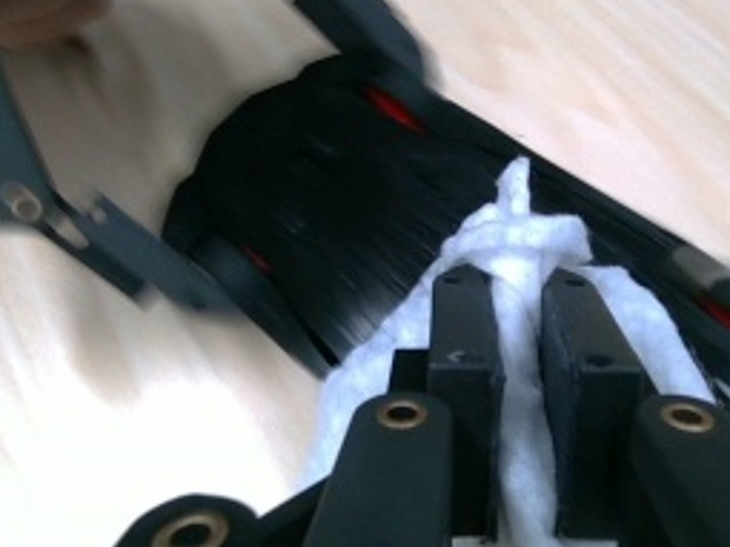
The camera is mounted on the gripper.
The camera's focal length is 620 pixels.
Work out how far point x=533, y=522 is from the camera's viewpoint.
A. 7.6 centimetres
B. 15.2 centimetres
A. 7.6 centimetres
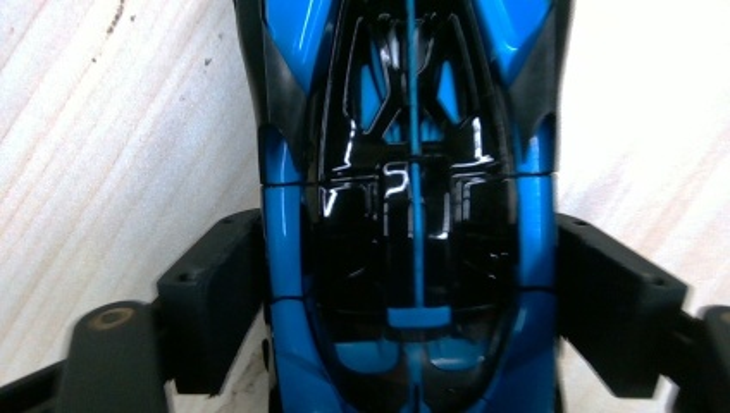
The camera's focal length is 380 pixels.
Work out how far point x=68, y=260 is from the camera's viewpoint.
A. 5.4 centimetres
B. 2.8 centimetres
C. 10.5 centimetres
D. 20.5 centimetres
C. 10.5 centimetres
